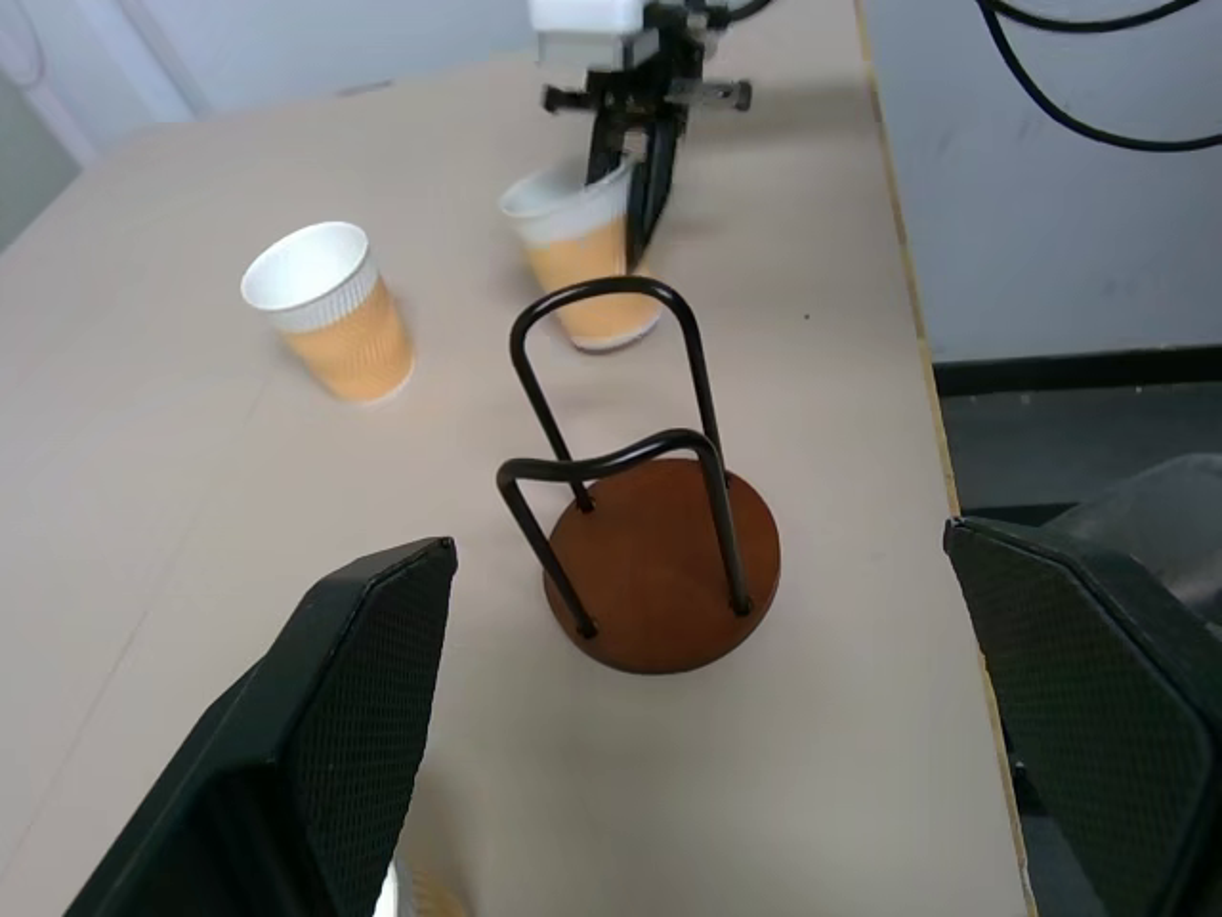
(1) Would a ruler show the cup at (354, 329) as wider than 10 cm?
1. No
2. Yes
Solution: 1
(2) Tell me the actual length of the cup at (354, 329).
1. 16.2 cm
2. 10.0 cm
Solution: 2
